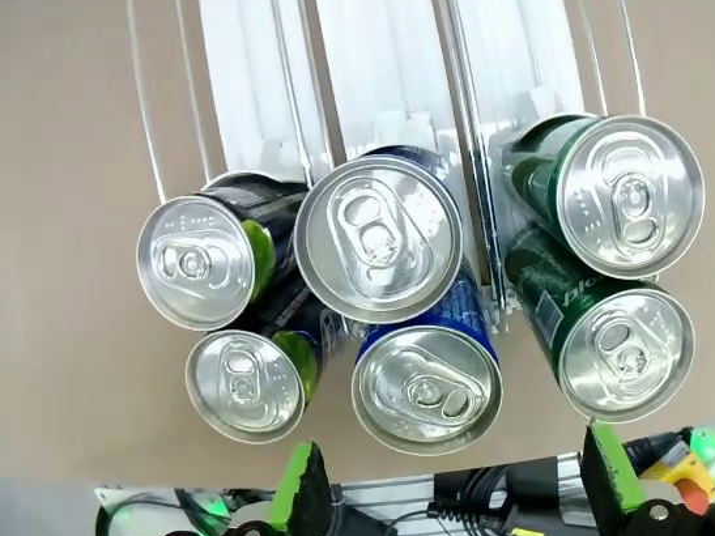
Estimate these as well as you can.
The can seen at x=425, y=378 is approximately 1.9 inches in width.
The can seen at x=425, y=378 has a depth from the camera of 6.1 inches.
